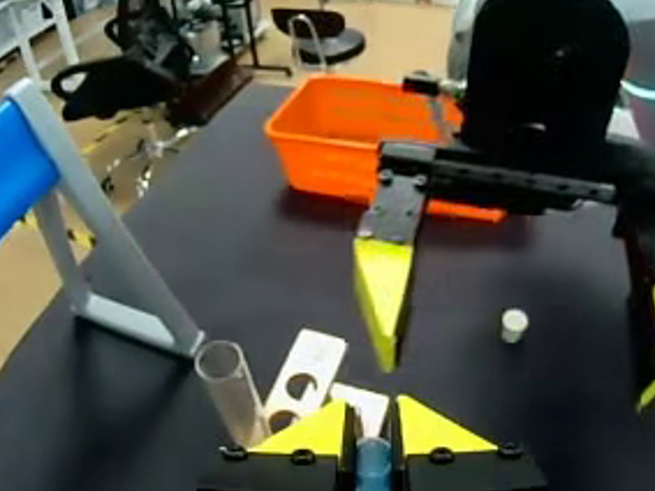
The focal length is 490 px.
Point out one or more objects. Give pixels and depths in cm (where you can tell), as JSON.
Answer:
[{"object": "orange tray", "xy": [369, 130]}, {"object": "tube", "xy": [232, 390], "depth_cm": 20.0}]

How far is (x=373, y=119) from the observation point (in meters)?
0.634

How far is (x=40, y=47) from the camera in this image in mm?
3666

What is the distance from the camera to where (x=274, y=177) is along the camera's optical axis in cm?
62.7

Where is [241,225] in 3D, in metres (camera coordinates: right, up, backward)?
(-0.099, 0.022, -0.566)

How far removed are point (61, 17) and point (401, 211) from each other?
3.078m

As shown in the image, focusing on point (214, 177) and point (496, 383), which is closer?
point (496, 383)

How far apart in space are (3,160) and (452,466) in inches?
12.47

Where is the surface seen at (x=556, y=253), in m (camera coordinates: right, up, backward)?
(0.246, -0.011, -0.491)

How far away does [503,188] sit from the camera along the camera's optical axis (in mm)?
204

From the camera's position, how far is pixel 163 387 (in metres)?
0.420

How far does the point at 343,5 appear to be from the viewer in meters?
3.371

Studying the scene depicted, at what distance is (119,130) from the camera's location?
2336 mm

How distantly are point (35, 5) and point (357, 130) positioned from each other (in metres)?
4.738

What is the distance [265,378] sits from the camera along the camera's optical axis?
0.422 m

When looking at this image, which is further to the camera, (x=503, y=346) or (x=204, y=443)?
(x=503, y=346)

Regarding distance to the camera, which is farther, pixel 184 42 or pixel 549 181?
pixel 184 42

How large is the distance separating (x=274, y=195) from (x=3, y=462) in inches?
17.19
